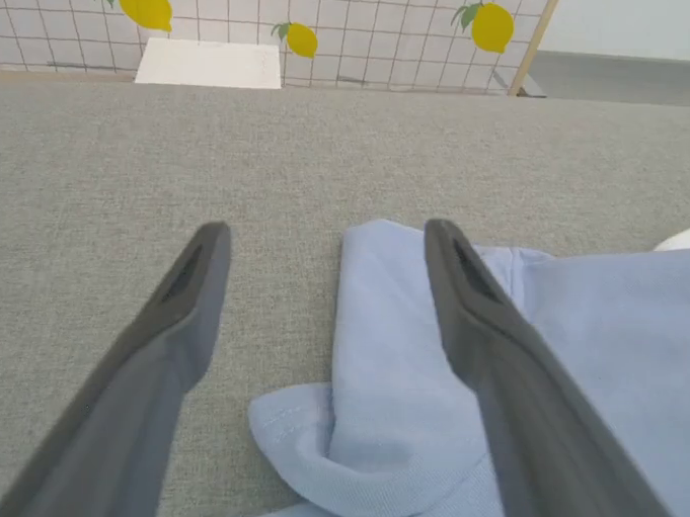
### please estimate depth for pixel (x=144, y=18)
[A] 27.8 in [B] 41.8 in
A

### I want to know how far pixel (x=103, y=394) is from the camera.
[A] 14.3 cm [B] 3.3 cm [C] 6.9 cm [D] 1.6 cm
C

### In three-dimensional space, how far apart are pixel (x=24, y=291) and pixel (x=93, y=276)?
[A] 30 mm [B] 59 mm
A

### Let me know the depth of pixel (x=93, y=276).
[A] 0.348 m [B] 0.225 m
B

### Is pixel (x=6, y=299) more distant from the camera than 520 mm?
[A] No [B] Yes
A

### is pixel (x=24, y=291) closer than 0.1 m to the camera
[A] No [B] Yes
A

